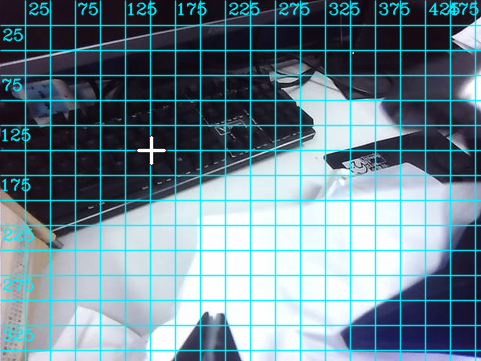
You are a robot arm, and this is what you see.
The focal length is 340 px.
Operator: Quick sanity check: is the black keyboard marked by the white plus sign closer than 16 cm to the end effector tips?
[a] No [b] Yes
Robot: a
